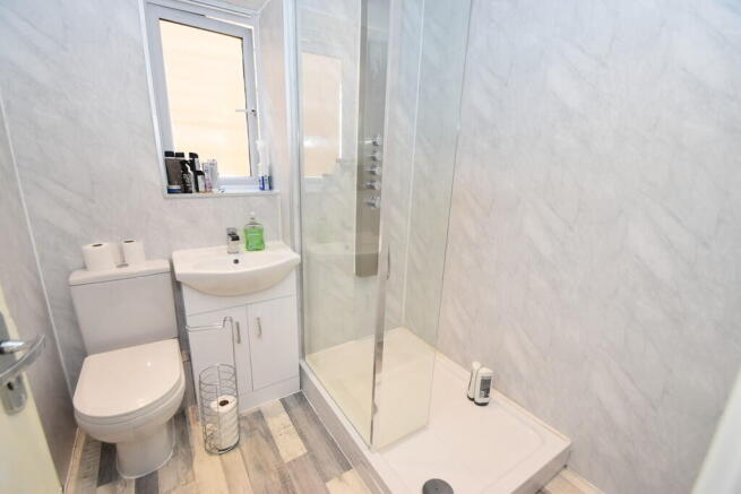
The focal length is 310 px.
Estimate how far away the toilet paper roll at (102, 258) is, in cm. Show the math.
Endpoints: (82, 256), (118, 256)
Physical size ~ 16.9 cm
Size in the image = 118 - 82 = 36 px
Distance = focal length * physical size / size in the image = 310 * 16.9 / 36 = 145.5 cm
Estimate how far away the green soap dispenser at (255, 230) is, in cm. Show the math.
Endpoints: (252, 213), (255, 251)
Physical size ~ 22.2 cm
Size in the image = sqrt((255 - 252)**2 + (251 - 213)**2) = 38 px
Distance = focal length * physical size / size in the image = 310 * 22.2 / 38 = 181.1 cm
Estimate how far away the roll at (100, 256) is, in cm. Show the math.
Endpoints: (82, 256), (118, 256)
Physical size ~ 16.9 cm
Size in the image = 118 - 82 = 36 px
Distance = focal length * physical size / size in the image = 310 * 16.9 / 36 = 145.5 cm
